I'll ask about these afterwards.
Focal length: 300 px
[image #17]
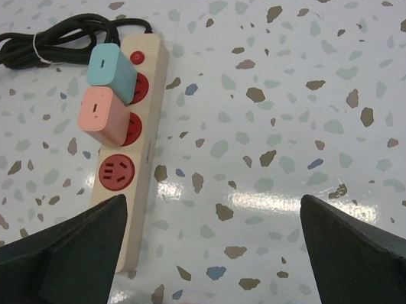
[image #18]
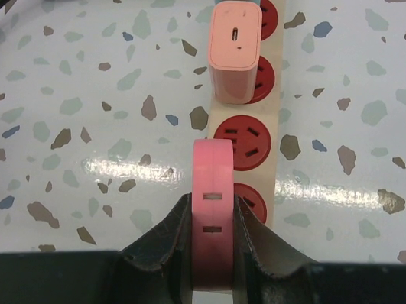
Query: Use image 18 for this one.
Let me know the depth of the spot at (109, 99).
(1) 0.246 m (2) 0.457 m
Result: 1
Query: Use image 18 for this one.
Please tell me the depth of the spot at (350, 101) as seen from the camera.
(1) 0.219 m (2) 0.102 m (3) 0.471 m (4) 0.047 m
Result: 1
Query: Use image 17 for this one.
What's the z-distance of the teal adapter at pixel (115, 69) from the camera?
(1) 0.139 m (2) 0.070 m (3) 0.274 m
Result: 3
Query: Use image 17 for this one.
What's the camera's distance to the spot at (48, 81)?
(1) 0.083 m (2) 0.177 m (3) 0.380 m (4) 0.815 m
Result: 3
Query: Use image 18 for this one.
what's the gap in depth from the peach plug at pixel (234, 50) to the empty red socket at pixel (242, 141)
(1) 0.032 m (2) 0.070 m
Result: 1
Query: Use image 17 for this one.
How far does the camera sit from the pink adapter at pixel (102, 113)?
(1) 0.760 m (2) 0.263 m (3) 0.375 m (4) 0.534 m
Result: 2
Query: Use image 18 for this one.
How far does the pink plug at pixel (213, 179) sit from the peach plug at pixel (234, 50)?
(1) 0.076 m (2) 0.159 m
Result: 1
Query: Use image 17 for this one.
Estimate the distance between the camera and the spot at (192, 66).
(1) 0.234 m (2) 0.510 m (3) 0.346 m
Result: 3
